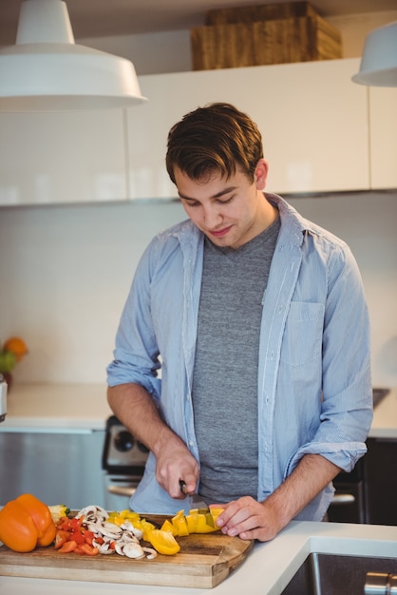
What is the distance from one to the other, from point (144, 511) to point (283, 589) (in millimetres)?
593

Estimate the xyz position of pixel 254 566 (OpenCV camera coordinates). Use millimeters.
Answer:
(97, 469, 1478)

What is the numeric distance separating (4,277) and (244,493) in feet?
6.60

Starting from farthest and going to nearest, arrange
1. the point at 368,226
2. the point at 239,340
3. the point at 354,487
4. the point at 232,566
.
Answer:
the point at 368,226 → the point at 354,487 → the point at 239,340 → the point at 232,566

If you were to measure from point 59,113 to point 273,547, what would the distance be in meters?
1.93

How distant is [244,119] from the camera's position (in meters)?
1.88

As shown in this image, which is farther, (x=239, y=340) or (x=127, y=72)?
(x=239, y=340)

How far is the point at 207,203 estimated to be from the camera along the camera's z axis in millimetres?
1819

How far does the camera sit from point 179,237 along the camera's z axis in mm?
2039

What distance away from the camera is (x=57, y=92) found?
4.83ft

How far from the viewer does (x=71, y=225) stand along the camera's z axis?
11.5 ft

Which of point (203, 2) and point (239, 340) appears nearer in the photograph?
point (239, 340)

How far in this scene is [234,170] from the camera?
181 centimetres

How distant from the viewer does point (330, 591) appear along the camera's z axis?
1.57m

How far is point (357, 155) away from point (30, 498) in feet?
5.46

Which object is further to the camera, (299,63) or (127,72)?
(299,63)

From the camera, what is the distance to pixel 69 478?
298cm

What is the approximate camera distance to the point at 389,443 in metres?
2.64

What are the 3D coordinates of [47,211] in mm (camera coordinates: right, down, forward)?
(-626, -357, 3512)

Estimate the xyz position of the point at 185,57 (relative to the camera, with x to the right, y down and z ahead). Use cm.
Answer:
(-5, -93, 327)

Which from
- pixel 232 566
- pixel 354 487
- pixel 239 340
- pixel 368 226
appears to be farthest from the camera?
pixel 368 226

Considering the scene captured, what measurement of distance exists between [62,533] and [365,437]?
682 millimetres

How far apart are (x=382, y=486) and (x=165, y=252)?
3.77 ft
